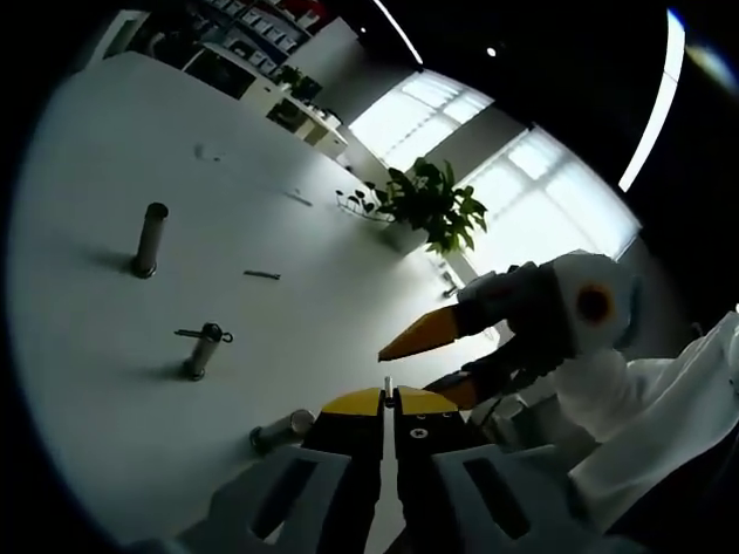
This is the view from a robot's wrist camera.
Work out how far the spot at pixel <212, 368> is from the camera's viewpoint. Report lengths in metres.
~0.16 m

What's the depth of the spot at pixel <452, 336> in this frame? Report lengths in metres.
~0.13 m

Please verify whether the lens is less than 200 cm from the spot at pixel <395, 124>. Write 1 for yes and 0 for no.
0

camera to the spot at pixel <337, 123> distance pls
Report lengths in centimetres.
~329 cm

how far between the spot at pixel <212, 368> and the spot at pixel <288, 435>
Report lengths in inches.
~3 in

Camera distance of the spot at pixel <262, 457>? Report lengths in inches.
~5 in

